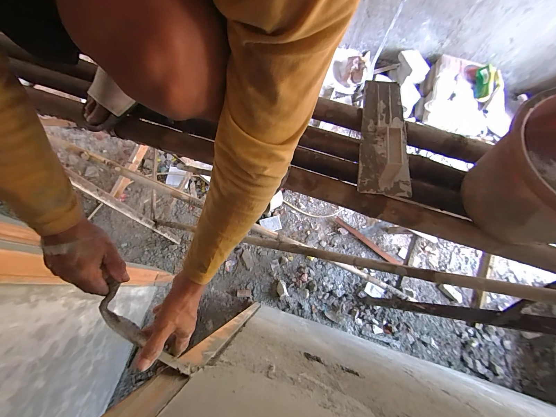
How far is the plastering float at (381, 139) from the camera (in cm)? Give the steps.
Endpoints: (391, 81), (384, 195)
Actual span ≈ 25.4 cm
Span in pixels = sqrt((391 - 384)^2 + (195 - 81)^2) = 114 px
Focal length ≈ 240 px
Distance from the camera = focal length * actual span / span in pixels = 240 * 25.4 / 114 = 53.5 cm
